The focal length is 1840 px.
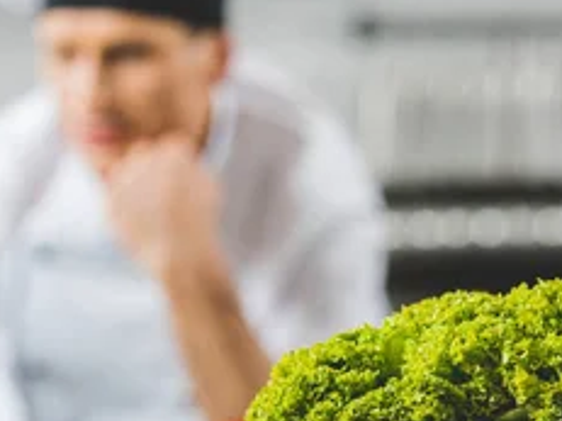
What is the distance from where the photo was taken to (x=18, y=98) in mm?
4937

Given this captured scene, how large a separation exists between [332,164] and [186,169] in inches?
21.1

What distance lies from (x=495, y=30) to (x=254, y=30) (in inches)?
24.8

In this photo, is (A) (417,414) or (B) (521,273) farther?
(B) (521,273)

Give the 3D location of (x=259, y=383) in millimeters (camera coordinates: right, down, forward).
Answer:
(-38, 302, 3219)

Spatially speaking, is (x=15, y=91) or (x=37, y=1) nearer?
(x=37, y=1)

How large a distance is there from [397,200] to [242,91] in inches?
23.8

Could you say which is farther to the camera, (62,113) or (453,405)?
(62,113)

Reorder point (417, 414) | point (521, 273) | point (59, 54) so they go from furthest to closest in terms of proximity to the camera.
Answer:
point (521, 273) > point (59, 54) > point (417, 414)

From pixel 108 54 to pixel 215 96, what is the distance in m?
0.55

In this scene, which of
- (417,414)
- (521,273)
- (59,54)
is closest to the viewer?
(417,414)

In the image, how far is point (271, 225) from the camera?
4.04 metres

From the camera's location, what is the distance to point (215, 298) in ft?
11.0

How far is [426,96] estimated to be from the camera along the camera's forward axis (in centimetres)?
468

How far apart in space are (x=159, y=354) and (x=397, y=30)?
4.40 feet

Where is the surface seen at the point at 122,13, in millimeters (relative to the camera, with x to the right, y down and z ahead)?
(-295, -368, 3447)

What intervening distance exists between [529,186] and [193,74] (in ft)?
3.90

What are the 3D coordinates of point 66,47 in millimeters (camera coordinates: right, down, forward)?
(-405, -308, 3485)

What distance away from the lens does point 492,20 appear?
4.87m

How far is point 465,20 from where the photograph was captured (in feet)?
15.9

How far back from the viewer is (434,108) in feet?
15.3

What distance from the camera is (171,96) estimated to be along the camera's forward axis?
11.7 feet

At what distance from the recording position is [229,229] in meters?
4.06
